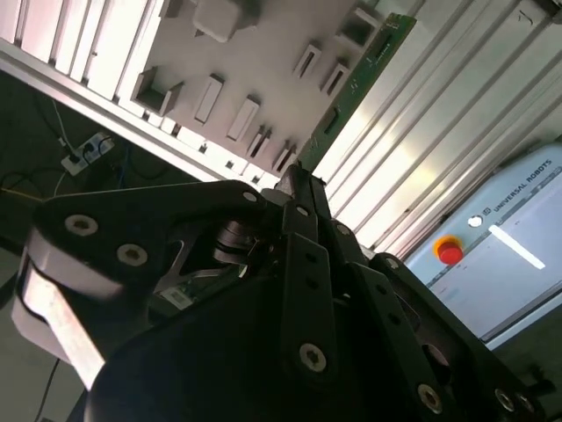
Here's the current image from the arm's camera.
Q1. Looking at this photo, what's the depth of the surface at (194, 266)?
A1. 106 mm.

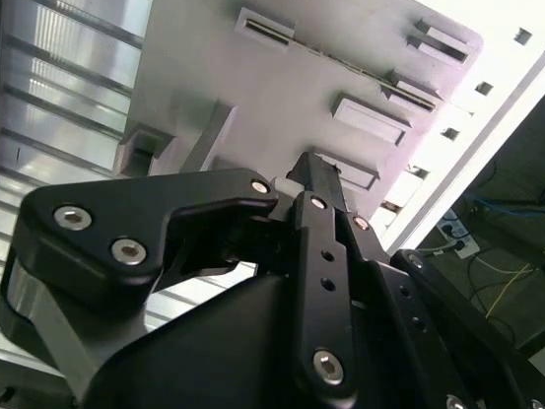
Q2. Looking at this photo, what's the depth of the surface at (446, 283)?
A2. 117 mm.

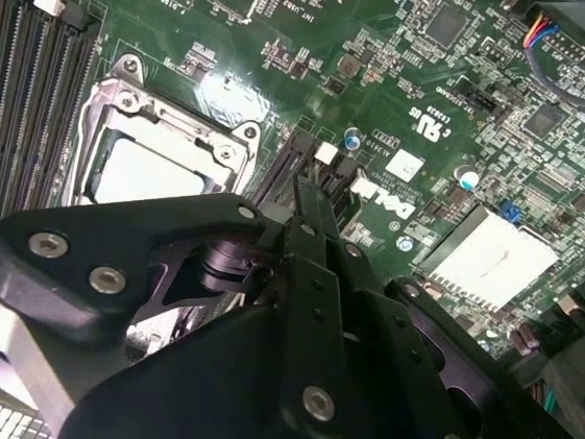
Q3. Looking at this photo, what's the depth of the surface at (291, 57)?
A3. 164 mm.

